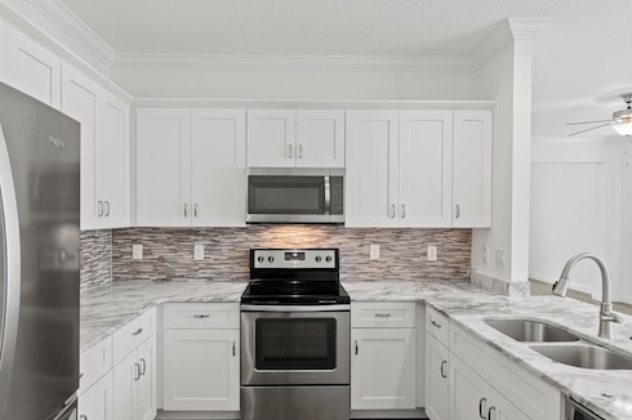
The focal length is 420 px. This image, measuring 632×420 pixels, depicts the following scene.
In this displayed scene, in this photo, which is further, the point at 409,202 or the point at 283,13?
the point at 409,202

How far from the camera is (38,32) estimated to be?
176 centimetres

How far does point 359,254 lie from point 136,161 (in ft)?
6.11

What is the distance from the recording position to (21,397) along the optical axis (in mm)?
1116

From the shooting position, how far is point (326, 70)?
11.2ft

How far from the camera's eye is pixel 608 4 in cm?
254

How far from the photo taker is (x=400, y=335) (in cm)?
290

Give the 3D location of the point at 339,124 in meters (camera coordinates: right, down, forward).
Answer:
(0.17, -0.63, 3.17)

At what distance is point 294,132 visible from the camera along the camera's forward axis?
10.3 feet

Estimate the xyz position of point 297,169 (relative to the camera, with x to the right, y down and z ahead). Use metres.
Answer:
(-0.14, -0.30, 3.14)

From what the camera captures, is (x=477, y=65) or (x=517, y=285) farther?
(x=477, y=65)

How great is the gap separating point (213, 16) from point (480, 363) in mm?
2475

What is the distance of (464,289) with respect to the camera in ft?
10.2

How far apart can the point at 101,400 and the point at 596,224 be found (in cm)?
748

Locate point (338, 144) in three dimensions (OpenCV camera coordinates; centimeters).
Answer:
(17, -48, 317)

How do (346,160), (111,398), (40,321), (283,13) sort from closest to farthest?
(40,321), (111,398), (283,13), (346,160)

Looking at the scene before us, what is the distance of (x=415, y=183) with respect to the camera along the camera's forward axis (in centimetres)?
321

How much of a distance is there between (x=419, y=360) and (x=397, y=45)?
7.36 feet

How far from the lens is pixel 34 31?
5.75 ft

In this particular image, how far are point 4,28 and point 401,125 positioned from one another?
7.96 ft

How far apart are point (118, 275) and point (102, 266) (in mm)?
197

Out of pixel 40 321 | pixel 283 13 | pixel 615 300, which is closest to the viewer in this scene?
pixel 40 321
